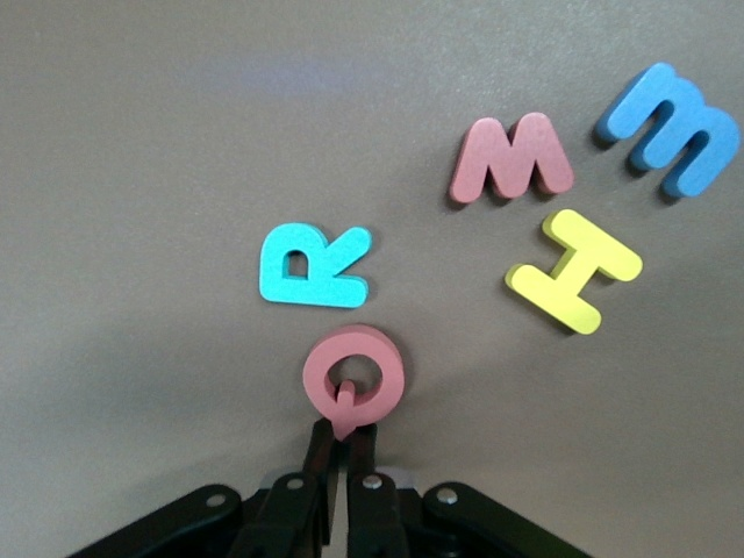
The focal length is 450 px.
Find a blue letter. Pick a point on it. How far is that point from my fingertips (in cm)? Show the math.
Where the fingertips would meet: pixel (344, 444), depth ≈ 16.4 cm
Blue letter: pixel (323, 287), depth ≈ 14.1 cm
Ahead = object depth - fingertip depth = 14.1 - 16.4 = -2.3 cm
Right of the fingertips ≈ -0.5 cm
Down from the fingertips ≈ -5.8 cm
Distance = √(ahead² + right² + down²) = √((-2.3)² + (-0.5)² + (-5.8)²) = 6.3 cm
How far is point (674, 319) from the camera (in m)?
0.146
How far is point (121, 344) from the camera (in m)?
0.155
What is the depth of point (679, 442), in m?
0.153
